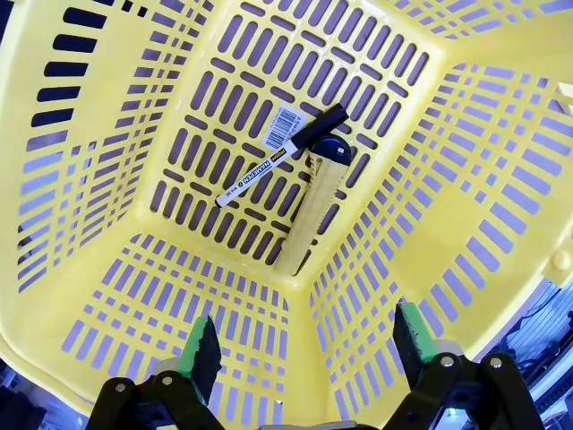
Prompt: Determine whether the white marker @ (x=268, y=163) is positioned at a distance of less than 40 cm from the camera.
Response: yes

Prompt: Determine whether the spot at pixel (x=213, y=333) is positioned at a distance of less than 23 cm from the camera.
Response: yes

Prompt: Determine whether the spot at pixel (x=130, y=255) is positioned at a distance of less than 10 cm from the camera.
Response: no

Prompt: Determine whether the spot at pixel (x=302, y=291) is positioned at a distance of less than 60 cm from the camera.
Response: yes

